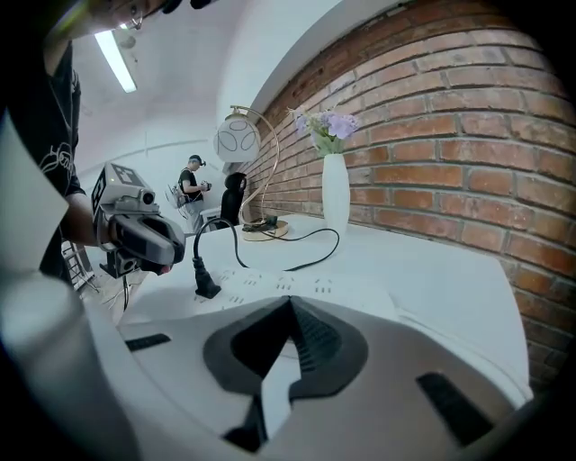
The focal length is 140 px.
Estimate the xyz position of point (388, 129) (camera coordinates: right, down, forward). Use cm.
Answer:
(26.2, -26.9, 26.2)

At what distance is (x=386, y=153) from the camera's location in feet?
0.955

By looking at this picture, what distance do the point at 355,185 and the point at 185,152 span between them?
118.87 inches

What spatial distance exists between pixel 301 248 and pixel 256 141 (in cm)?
30.1

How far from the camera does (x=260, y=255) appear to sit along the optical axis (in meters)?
0.300

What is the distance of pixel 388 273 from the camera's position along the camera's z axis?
18.4 centimetres

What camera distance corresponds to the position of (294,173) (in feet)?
2.212

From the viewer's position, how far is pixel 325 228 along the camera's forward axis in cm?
43.9

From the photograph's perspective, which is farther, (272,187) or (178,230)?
(272,187)

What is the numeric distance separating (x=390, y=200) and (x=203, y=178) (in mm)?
2841

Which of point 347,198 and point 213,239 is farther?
point 213,239

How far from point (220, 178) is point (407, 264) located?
9.376 ft

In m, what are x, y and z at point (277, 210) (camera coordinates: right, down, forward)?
(-0.083, -0.143, 0.943)

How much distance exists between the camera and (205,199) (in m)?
2.324

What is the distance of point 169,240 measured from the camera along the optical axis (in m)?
0.125

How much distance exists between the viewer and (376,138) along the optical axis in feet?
0.981

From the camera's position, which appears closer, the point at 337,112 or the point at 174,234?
the point at 174,234
